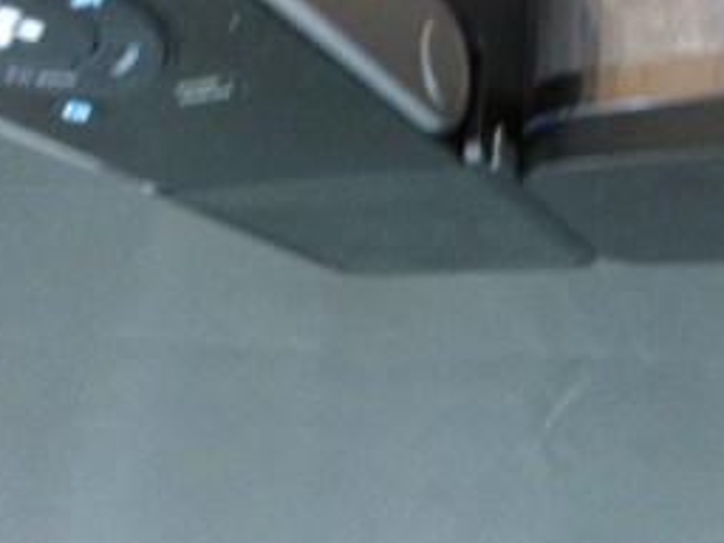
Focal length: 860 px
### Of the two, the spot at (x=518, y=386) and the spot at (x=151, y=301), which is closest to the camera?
the spot at (x=518, y=386)

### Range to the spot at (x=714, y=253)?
30.0 cm

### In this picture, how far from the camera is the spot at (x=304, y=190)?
27.1 cm

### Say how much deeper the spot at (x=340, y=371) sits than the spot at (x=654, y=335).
8.8 cm

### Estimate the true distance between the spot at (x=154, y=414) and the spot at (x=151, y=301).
7.7 cm

